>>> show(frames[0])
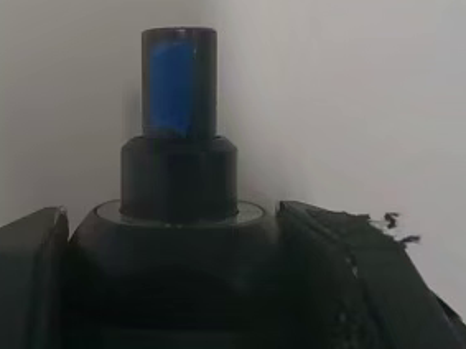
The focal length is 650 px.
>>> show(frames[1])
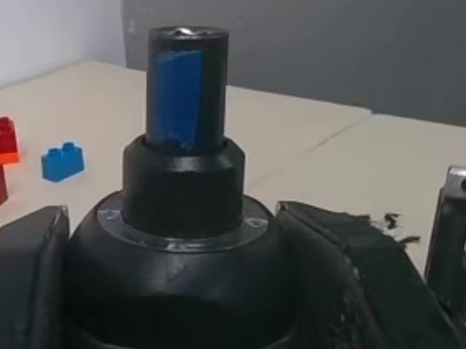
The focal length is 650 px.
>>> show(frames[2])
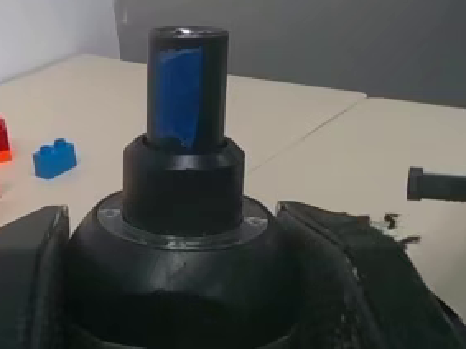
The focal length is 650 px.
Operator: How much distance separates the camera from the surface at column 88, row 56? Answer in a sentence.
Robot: Relative to the camera, the surface at column 88, row 56 sits at a depth of 837 mm.
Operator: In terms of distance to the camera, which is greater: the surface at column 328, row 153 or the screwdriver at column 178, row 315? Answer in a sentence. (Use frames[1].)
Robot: Of the surface at column 328, row 153 and the screwdriver at column 178, row 315, the one sitting further away is the surface at column 328, row 153.
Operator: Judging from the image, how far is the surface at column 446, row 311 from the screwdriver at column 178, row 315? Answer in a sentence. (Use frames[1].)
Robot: The segment joining the surface at column 446, row 311 and the screwdriver at column 178, row 315 has a length of 30 mm.
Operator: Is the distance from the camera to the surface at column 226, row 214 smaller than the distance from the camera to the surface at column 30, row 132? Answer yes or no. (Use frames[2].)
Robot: yes
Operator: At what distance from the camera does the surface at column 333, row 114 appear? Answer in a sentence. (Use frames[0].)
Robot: The surface at column 333, row 114 is at a depth of 110 mm.
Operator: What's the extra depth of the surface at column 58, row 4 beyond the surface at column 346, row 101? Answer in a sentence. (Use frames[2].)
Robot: The range offset of the surface at column 58, row 4 beyond the surface at column 346, row 101 is 199 mm.
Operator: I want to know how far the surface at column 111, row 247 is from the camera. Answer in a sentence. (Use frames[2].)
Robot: From the look of it, the surface at column 111, row 247 is 84 mm from the camera.
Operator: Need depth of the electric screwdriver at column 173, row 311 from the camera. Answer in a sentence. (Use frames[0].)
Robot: The distance from the camera to the electric screwdriver at column 173, row 311 is 80 mm.
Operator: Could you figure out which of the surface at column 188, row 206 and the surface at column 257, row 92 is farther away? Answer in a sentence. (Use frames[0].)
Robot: In terms of distance to the camera, between the surface at column 188, row 206 and the surface at column 257, row 92 the larger belongs to the surface at column 257, row 92.
